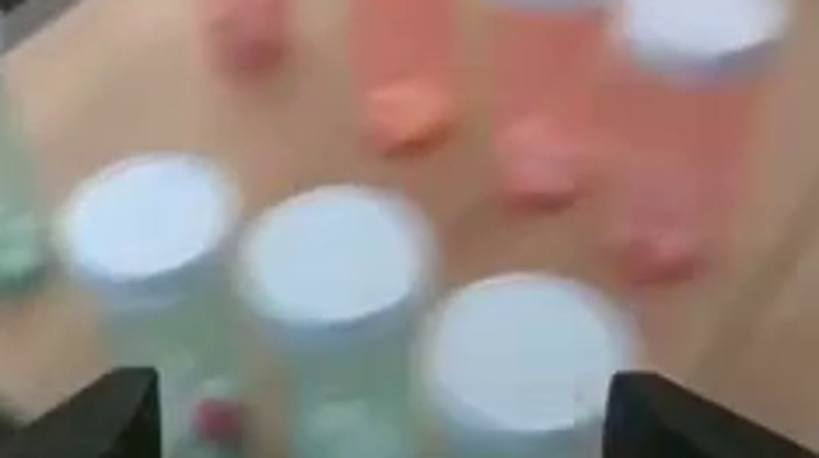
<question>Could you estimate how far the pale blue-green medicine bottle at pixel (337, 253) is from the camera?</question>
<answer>approx. 16.5 cm</answer>
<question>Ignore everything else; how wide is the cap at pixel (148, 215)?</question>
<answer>approx. 2.7 cm</answer>
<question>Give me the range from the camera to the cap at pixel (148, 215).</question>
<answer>approx. 17.4 cm</answer>
